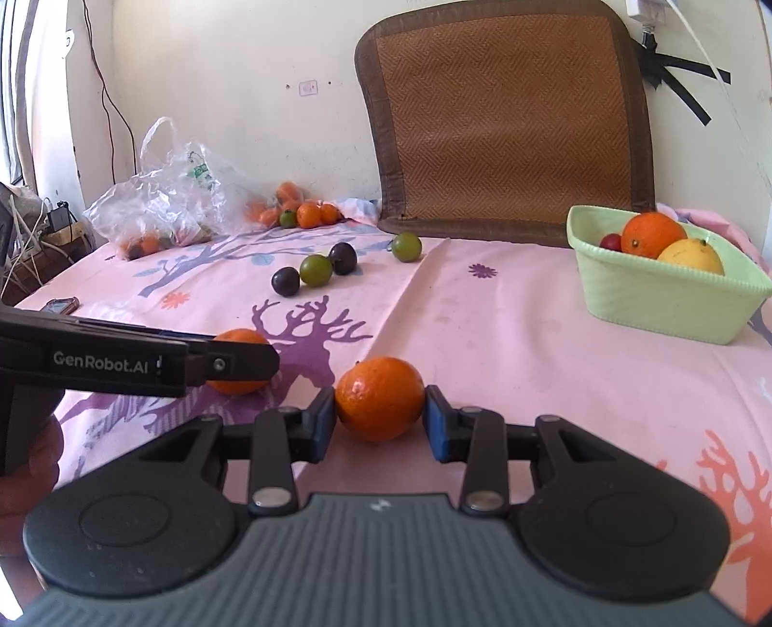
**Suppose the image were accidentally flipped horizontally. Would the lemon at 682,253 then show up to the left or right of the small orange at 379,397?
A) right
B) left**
B

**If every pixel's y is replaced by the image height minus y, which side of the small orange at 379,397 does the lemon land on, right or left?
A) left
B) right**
B

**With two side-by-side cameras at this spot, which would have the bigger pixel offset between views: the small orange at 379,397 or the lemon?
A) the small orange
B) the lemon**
A

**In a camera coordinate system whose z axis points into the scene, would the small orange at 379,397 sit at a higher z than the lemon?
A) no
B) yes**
A

